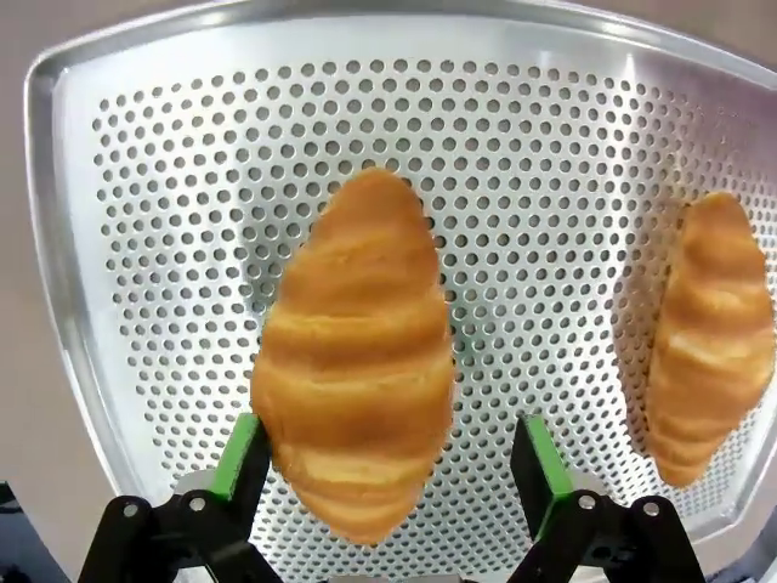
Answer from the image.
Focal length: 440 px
Q: Find the true width of the croissant at (352, 383). Roughly is fine.
A: 6 centimeters
Q: Which object, the croissant at (352, 383) or the perforated tray at (554, 132), has more distance to the camera?
A: The perforated tray
